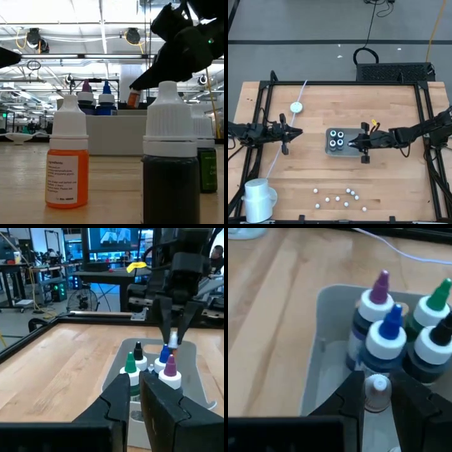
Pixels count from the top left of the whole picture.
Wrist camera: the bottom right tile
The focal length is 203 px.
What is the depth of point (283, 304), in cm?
29.0
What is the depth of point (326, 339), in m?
0.234
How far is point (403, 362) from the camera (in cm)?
16.1
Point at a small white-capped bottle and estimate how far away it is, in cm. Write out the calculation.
Pixel: (375, 391)
Endpoints: (378, 373), (378, 412)
Size in pixels = 412 - 373 = 39 px
Real size: about 1.9 cm
Depth = focal length * real size / size in pixels = 203 * 1.9 / 39 = 9.9 cm
